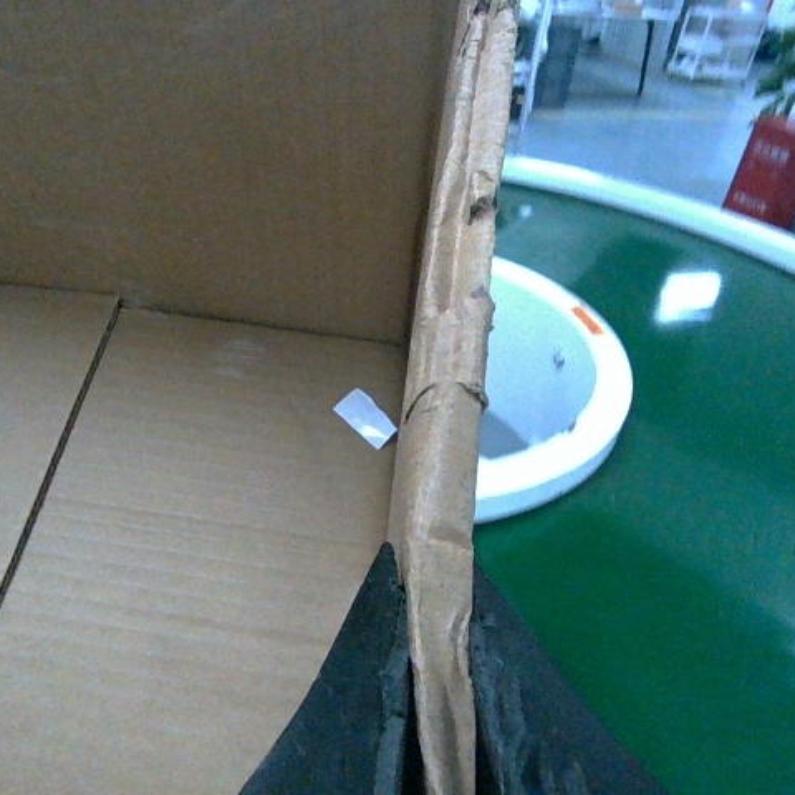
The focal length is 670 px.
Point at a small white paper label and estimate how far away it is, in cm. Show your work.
Location: (358, 409)
Edges: (345, 396), (388, 440)
Size in the image = √((388 - 345)² + (440 - 396)²) = 62 px
Actual size ≈ 3.0 cm
Distance from the camera = focal length · actual size / size in the image = 670 · 3.0 / 62 = 32.4 cm
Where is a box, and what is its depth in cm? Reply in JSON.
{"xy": [111, 282], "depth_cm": 32.4}
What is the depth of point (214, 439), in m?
0.300
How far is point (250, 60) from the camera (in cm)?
20.7
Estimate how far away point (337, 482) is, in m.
0.290
